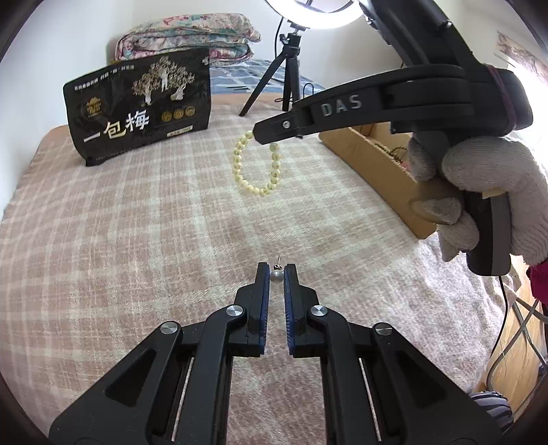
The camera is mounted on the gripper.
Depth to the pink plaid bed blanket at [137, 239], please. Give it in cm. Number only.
17.6
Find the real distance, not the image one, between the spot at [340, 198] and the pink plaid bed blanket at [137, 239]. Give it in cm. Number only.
24.2
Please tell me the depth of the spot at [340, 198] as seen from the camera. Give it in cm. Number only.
26.5
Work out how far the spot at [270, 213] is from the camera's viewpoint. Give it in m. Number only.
0.229
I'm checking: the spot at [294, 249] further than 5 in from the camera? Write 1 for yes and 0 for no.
1
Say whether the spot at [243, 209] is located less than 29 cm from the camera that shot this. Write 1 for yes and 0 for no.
1
